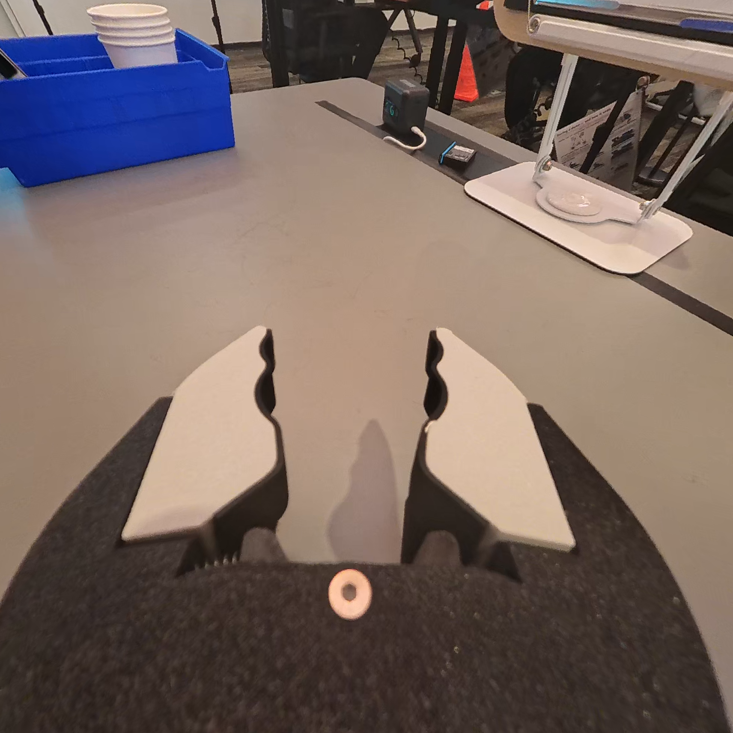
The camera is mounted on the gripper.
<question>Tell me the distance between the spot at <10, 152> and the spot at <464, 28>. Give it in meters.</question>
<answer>The distance is about 2.514 m.</answer>
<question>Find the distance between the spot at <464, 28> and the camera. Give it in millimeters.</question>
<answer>Maybe 1936 mm.</answer>
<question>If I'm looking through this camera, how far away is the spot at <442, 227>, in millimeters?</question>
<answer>386 mm, roughly.</answer>
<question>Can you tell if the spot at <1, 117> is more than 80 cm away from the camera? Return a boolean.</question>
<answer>False</answer>
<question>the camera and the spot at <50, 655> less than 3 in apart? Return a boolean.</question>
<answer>True</answer>
